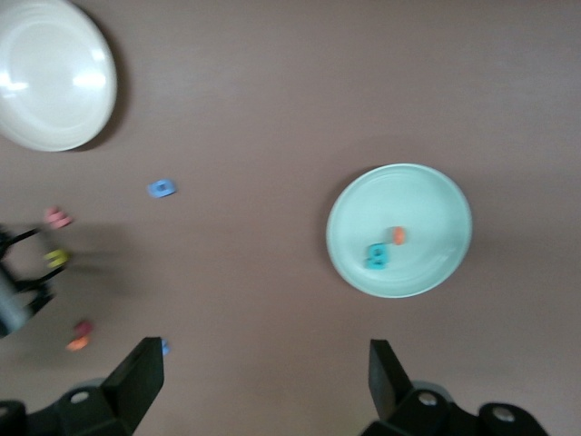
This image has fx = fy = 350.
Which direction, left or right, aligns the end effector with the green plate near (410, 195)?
Right
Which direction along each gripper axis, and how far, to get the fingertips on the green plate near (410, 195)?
7.1 in right / 2.1 in up / 13.4 in forward
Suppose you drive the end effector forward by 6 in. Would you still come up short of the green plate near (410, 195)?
Yes
